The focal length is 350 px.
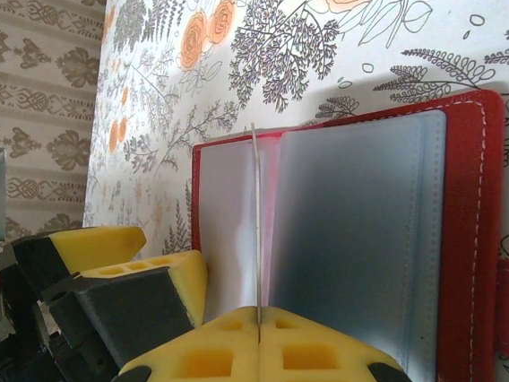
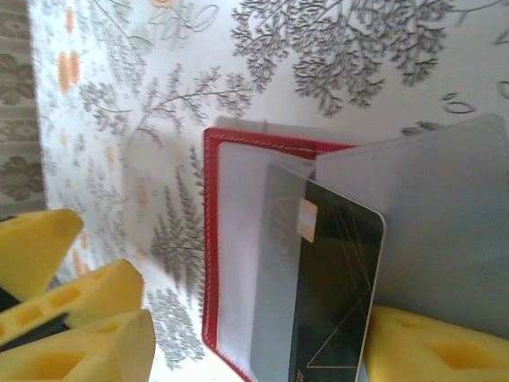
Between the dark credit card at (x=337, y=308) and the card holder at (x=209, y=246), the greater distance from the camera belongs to the card holder.
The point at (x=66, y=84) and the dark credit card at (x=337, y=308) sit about 33.5 centimetres from each other.
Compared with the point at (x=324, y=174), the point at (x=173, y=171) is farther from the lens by 8.2 centimetres.
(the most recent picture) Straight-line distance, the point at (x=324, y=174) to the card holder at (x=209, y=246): 7.9 centimetres.
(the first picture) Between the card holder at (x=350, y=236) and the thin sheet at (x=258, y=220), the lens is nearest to the card holder.
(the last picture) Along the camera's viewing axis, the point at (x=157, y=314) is 22.9 centimetres out.
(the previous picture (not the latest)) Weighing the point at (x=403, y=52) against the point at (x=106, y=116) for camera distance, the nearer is the point at (x=403, y=52).
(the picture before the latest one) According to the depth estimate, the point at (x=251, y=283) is 14.9 centimetres from the camera.
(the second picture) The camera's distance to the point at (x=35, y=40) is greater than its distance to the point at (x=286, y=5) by 29.8 centimetres.
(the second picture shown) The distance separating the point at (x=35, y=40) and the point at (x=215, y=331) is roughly 42.2 centimetres.
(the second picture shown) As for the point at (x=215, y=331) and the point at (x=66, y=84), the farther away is the point at (x=66, y=84).
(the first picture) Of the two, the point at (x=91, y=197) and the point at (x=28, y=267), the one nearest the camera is the point at (x=28, y=267).
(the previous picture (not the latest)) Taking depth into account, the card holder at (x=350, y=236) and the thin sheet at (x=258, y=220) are 4.8 centimetres apart.
